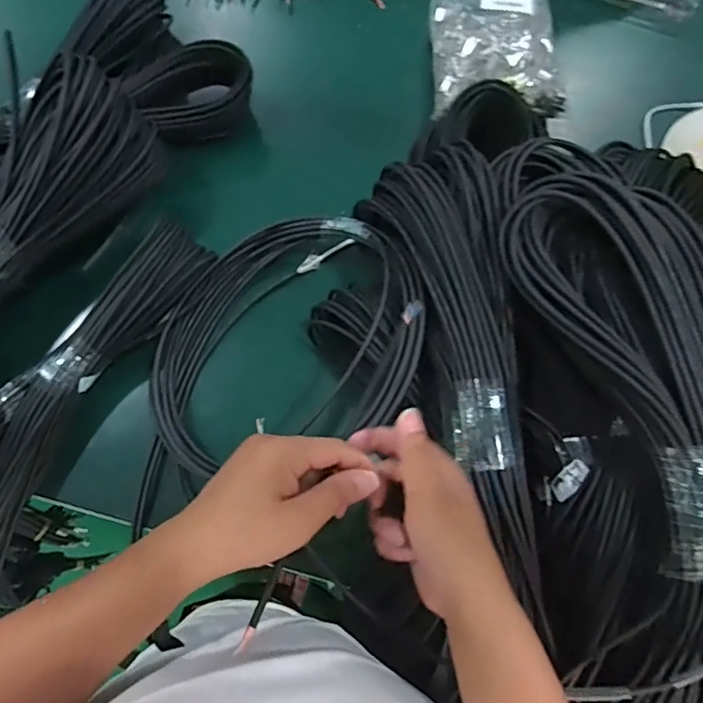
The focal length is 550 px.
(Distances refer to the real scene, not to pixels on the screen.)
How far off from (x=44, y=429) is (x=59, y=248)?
21.6 cm

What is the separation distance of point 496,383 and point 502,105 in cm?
38.8

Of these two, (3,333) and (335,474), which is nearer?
(335,474)

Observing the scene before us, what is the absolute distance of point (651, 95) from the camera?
2.832 ft

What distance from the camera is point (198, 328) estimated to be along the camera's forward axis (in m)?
0.676

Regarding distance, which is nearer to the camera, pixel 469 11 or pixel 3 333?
pixel 3 333

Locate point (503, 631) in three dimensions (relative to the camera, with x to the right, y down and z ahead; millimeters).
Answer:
(92, 171, 348)

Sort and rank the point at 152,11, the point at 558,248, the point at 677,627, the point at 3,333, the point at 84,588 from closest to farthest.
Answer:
the point at 84,588, the point at 677,627, the point at 558,248, the point at 3,333, the point at 152,11

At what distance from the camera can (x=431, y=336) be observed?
55.9cm

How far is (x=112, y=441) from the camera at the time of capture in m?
0.640

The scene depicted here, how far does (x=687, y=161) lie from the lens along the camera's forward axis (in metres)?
0.656

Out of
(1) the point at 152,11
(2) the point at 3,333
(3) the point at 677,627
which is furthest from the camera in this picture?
(1) the point at 152,11

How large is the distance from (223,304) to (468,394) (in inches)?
13.36

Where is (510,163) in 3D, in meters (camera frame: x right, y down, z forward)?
(0.155, -0.186, 0.562)

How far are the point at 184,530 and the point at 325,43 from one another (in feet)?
2.439

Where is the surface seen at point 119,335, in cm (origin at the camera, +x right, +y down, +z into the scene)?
(-26.9, -1.8, 61.2)

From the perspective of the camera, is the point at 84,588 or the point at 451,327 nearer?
the point at 84,588

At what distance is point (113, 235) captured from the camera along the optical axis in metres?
0.705

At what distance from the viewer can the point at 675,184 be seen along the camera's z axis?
24.98 inches

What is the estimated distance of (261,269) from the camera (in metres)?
0.694

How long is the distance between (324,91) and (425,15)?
178 mm

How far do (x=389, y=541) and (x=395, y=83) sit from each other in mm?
649

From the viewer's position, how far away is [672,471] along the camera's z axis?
44.2 cm
